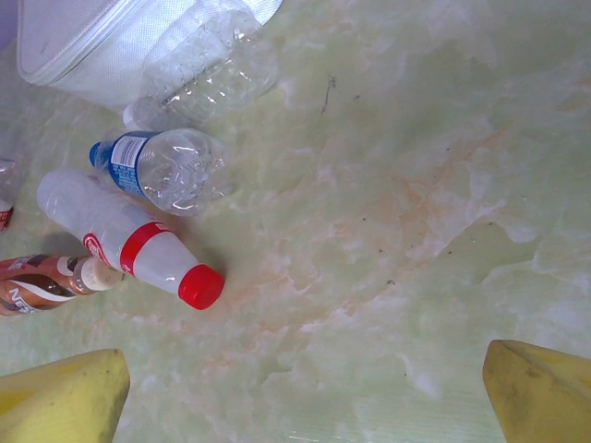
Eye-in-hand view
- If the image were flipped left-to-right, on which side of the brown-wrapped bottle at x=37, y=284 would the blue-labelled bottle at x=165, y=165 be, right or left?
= left
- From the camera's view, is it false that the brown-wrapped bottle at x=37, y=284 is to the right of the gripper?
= yes
